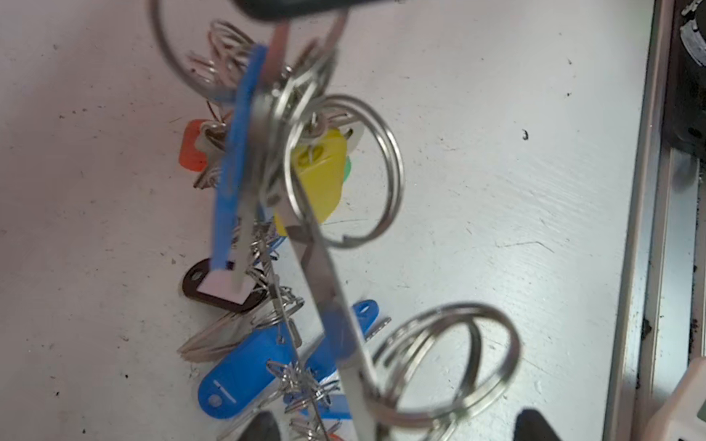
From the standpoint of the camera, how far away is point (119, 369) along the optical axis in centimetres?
24.2

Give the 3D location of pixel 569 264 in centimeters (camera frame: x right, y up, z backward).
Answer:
(12.8, -2.3, -28.0)

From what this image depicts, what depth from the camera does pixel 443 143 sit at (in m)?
0.294

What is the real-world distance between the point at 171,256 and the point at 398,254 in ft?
0.383

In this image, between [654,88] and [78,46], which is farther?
[654,88]

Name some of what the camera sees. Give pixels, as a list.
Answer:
- keyring (333, 297)

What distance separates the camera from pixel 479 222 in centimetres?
28.1

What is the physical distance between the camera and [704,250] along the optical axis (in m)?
0.293

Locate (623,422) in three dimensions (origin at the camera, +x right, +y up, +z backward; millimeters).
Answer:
(144, -99, -257)

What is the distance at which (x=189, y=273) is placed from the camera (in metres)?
0.256

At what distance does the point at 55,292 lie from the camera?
249 millimetres

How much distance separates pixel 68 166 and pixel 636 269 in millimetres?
323

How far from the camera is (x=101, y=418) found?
0.774 feet

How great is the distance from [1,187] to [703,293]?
394 mm

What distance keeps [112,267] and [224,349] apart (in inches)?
2.63

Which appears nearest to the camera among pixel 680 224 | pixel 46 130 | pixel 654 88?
pixel 46 130

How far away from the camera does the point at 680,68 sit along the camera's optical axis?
32.1cm

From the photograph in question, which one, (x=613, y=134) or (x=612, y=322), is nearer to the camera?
(x=612, y=322)
